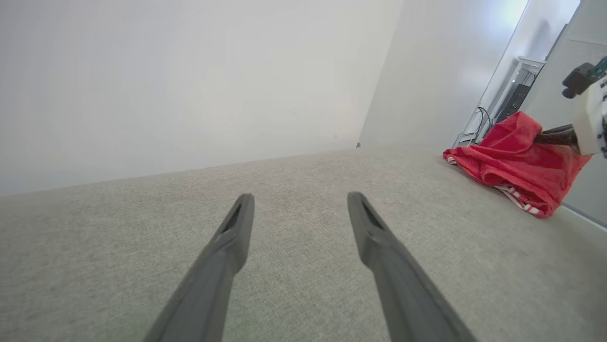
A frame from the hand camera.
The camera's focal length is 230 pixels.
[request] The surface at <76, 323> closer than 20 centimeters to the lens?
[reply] Yes.
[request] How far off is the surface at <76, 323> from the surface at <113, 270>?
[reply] Just about 32 millimeters.
